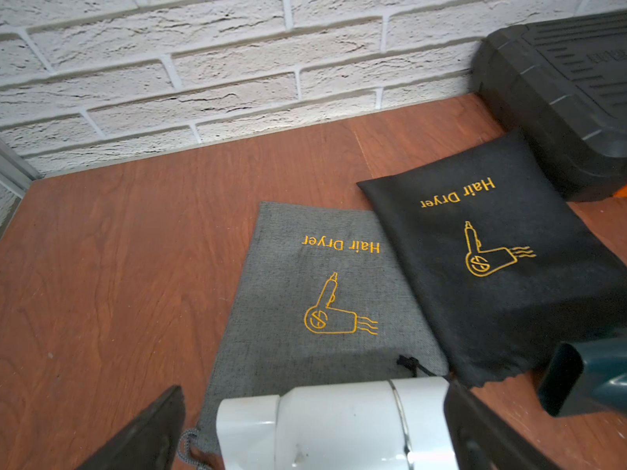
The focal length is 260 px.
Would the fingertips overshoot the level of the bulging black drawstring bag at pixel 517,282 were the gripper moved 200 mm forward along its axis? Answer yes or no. Yes.
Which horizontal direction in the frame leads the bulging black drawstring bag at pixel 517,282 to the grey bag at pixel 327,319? left
